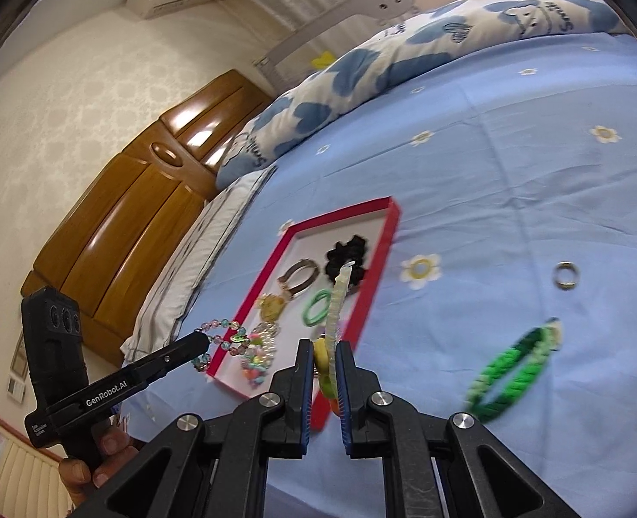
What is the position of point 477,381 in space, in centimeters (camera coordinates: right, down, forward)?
(10.9, 8.2, 14.7)

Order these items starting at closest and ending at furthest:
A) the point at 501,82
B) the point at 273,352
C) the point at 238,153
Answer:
the point at 273,352
the point at 501,82
the point at 238,153

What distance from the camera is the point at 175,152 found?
1.101 m

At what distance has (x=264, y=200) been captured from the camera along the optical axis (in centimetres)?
76.0

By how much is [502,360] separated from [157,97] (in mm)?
1723

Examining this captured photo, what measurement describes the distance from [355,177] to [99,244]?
0.983 meters

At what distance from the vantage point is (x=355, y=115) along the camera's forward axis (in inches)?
30.27

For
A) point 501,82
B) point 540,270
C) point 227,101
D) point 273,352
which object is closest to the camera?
point 540,270

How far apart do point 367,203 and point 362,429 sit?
1.084ft

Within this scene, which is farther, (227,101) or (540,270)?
(227,101)

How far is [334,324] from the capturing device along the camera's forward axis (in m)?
0.131

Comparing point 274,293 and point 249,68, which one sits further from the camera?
point 249,68

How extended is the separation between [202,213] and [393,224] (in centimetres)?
94.8

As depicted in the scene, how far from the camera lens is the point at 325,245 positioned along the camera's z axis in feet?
1.346

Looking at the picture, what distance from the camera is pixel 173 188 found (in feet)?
3.491

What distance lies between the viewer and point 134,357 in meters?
0.612

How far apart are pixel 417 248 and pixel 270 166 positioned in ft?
2.624

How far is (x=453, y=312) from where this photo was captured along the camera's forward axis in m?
0.205

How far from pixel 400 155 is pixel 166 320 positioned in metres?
0.647

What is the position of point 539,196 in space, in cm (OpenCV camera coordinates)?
(23.1, -7.1, 20.7)

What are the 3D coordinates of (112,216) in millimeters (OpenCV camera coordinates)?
(-840, -190, 852)

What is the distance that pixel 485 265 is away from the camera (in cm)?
21.2

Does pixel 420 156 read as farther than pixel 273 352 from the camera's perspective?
Yes
